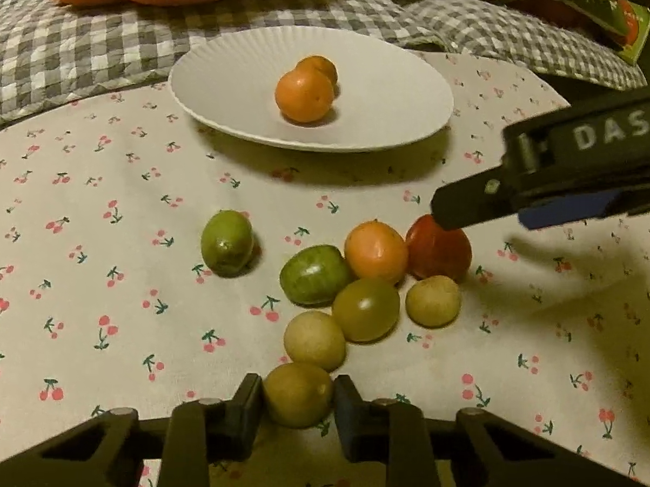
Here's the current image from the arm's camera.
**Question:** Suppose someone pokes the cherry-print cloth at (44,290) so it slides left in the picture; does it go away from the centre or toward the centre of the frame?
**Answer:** away from the centre

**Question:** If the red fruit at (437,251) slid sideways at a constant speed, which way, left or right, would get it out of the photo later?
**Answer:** left

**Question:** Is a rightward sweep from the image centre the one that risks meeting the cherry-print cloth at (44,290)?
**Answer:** no

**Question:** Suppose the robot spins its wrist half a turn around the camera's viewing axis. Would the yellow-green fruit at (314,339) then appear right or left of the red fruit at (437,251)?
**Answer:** right

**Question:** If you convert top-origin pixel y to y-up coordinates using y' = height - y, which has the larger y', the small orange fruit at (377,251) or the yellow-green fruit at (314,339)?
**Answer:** the small orange fruit

